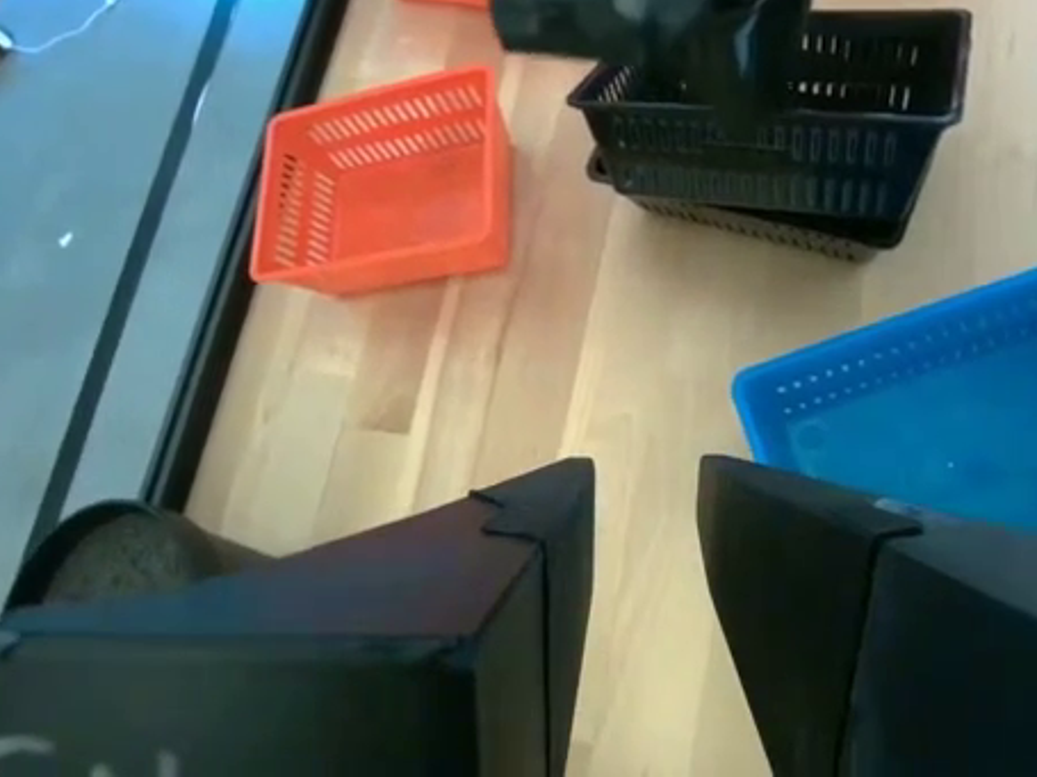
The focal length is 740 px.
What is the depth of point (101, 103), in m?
2.22
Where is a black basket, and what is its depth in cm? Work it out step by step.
Position in the image: (833, 158)
Edges: (586, 117), (960, 117)
Size in the image = 960 - 586 = 374 px
Actual size ≈ 14.8 cm
Depth = focal length × actual size / size in the image = 740 × 14.8 / 374 = 29.3 cm
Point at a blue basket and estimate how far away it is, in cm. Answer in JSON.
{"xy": [1010, 409], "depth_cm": 33.7}
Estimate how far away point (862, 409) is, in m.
0.36
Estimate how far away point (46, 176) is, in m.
2.19
